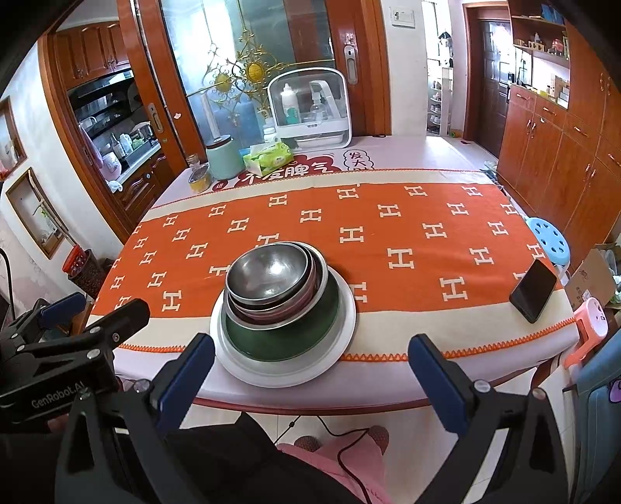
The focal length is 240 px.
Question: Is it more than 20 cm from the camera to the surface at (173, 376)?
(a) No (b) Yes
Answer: a

